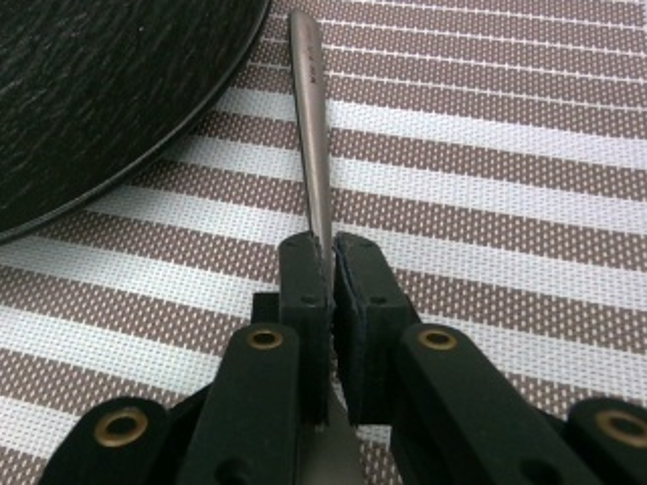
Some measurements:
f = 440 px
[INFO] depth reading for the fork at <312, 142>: 5.0 inches
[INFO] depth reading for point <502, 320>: 4.7 inches
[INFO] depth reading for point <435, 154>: 5.5 inches
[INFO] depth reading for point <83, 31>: 6.0 inches
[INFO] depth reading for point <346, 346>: 3.1 inches
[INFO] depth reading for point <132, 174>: 4.4 inches
